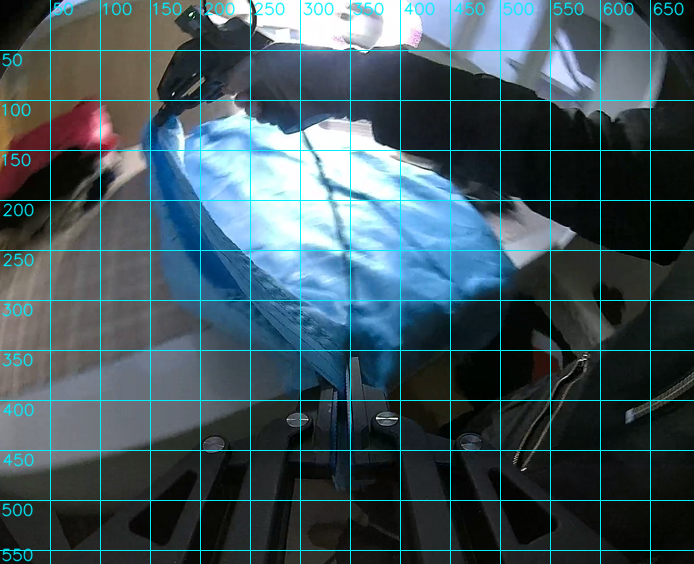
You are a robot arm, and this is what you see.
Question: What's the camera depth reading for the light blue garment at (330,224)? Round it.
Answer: I'd say 34 cm.

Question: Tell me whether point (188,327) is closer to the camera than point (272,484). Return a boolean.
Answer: False

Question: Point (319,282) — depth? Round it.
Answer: Somewhere near 27 cm.

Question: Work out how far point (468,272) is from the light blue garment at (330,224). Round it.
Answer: Somewhere around 20 cm.

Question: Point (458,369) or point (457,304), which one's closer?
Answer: That would be point (457,304).

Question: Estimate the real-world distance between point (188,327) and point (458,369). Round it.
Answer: The distance is about 79 cm.

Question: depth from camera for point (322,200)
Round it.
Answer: Roughly 37 cm.

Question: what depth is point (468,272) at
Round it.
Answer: Roughly 36 cm from the viewpoint.

